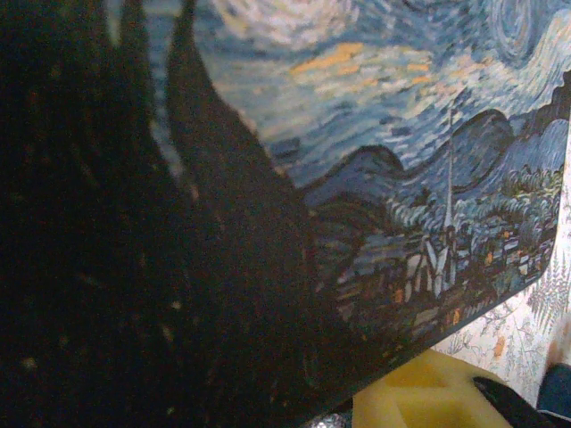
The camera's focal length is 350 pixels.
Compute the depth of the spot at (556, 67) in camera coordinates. 3.3 in
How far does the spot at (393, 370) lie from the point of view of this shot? 2.5 in
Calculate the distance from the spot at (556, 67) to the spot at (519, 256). 1.8 in
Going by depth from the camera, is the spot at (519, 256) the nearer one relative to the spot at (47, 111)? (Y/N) N
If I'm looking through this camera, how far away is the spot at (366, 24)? 1.9 in
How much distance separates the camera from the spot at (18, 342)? 1.3 in
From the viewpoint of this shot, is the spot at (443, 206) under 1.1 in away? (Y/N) N
